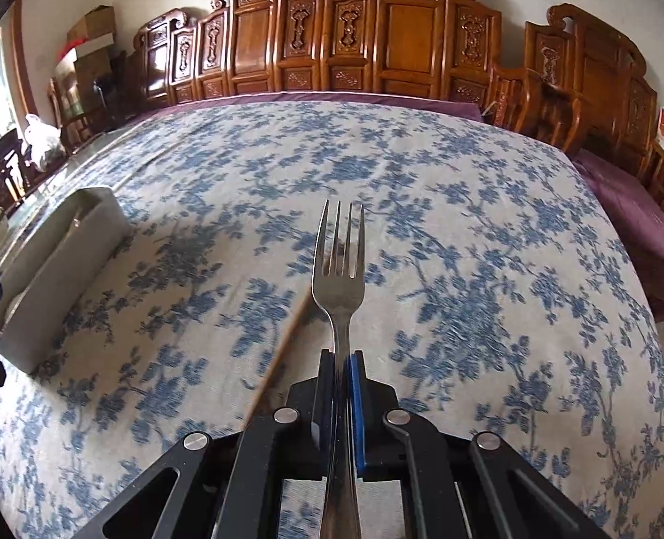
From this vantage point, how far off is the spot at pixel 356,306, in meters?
around 0.150 m

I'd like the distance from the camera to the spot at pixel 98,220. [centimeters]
around 21.1 cm

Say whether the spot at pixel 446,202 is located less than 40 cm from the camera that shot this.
yes

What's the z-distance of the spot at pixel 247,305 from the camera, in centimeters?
around 18.7 cm

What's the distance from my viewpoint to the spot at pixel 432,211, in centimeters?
around 24.8 cm

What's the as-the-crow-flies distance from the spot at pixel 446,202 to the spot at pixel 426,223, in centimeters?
around 4.4 cm

